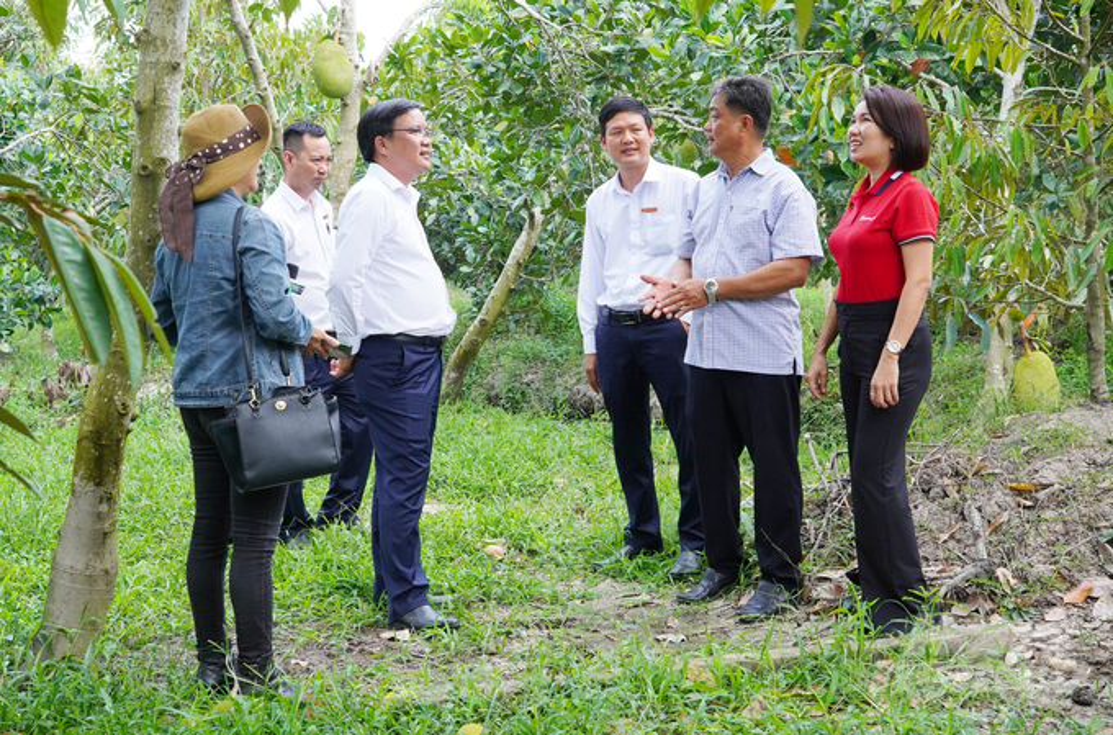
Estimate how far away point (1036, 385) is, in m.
5.312
